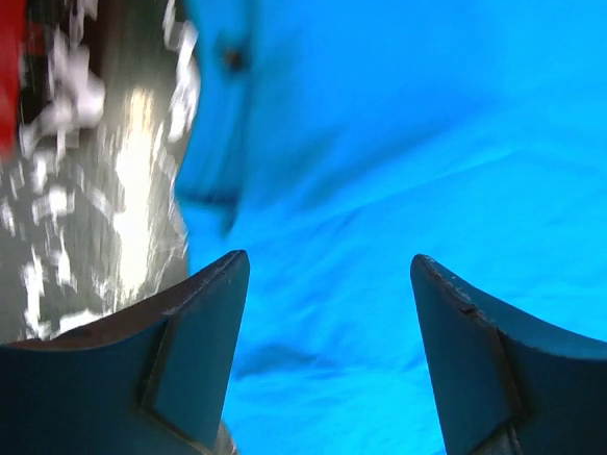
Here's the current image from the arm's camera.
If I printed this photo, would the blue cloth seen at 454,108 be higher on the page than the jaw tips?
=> Yes
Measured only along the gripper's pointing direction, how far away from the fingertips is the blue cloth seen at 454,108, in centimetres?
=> 13.0 centimeters
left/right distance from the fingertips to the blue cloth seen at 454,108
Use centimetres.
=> Right 7.6 centimeters
